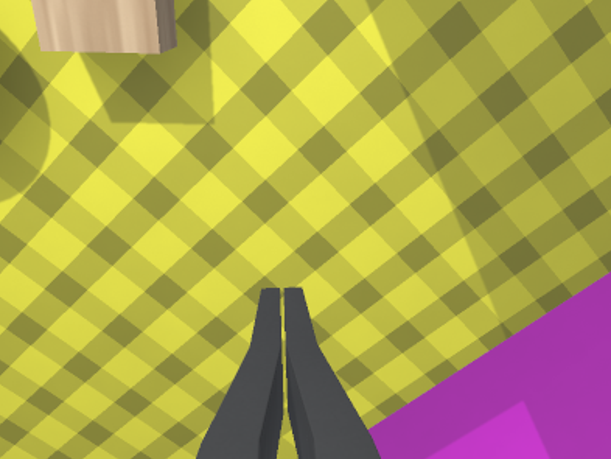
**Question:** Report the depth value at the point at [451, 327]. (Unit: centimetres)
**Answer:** The point at [451, 327] sits about 28.2 cm away.

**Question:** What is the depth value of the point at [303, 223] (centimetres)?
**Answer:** Somewhere near 25.3 cm.

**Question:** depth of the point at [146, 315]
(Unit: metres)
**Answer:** Roughly 0.273 m.

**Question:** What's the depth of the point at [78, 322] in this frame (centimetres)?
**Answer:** That's 27.4 cm.

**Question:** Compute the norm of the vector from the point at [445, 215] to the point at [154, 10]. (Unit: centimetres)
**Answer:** Looks like 16.2 cm.

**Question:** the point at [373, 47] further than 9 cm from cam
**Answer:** Yes

